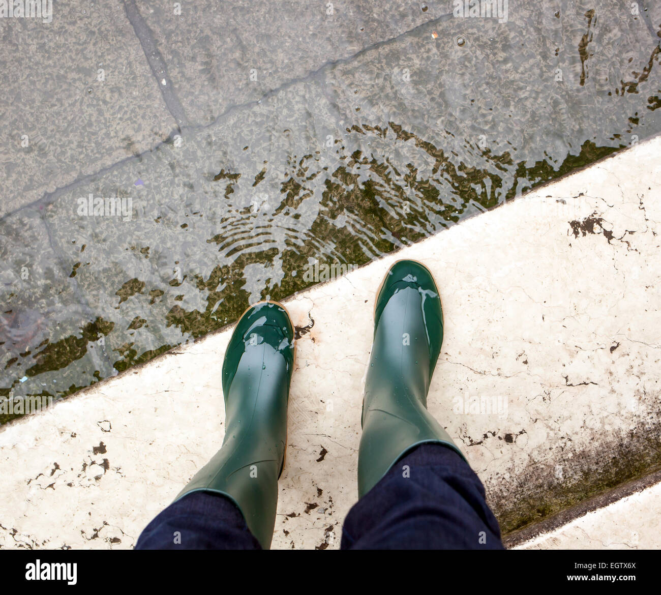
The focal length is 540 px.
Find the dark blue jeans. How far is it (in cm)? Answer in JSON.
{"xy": [370, 524], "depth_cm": 54.5}
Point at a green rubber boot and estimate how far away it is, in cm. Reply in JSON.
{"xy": [252, 418], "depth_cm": 74.6}
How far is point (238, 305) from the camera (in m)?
0.834
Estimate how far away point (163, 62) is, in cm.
84.7
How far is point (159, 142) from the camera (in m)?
0.841
